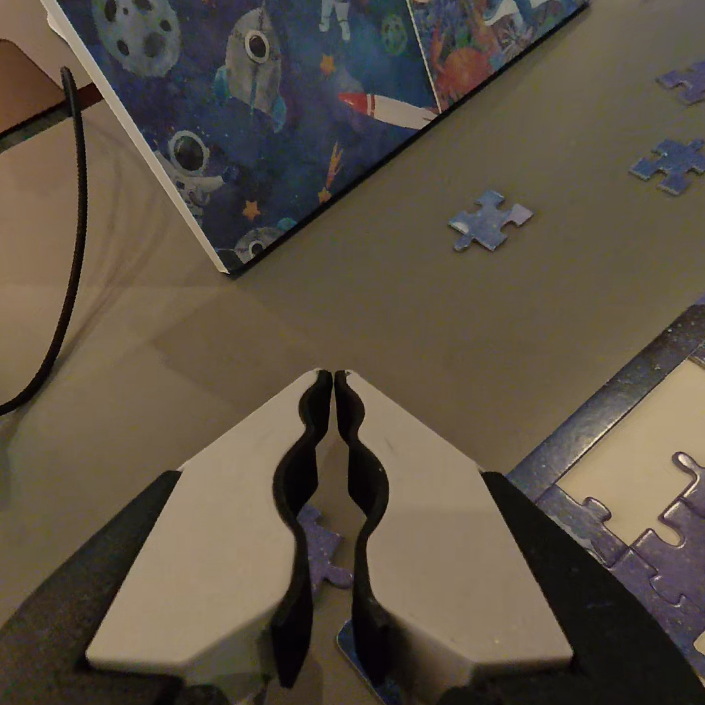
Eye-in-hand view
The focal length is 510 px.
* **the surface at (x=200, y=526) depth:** 0.080 m
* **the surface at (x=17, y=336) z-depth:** 0.234 m
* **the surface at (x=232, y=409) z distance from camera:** 0.207 m
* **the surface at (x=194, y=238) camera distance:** 0.264 m
